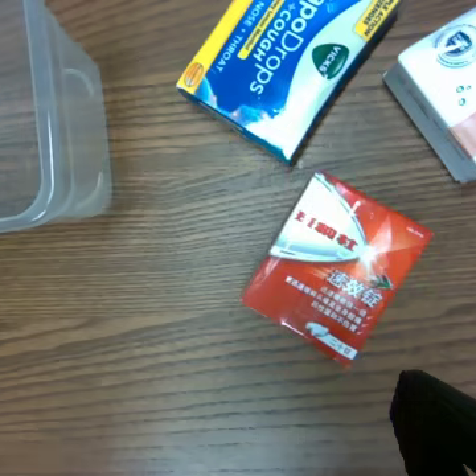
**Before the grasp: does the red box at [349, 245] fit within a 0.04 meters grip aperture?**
no

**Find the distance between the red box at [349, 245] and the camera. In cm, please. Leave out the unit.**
23.3

